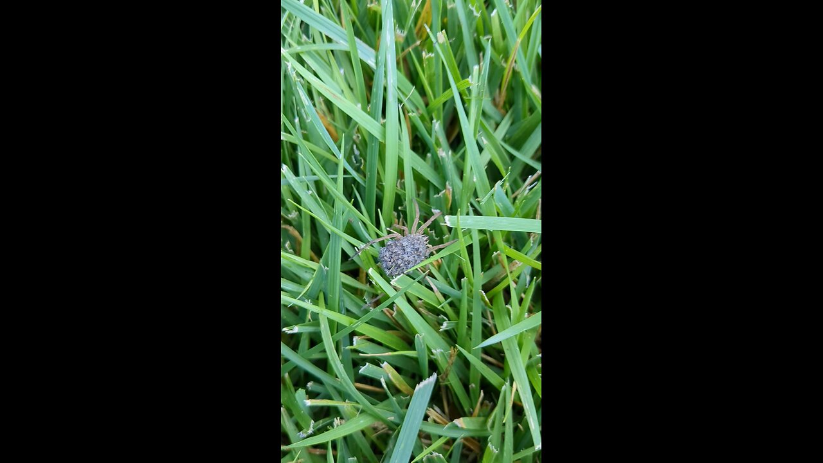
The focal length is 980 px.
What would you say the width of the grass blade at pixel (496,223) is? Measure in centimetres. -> I'd estimate 0.3 cm.
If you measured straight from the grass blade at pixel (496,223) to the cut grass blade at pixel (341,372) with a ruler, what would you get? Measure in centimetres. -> Best guess: 5.4 cm.
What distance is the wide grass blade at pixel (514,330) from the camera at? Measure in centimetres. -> Depth: 24.5 cm.
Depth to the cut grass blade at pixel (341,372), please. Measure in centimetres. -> Maybe 24.6 cm.
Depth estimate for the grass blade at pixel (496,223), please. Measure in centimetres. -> It's roughly 24.5 cm from the lens.
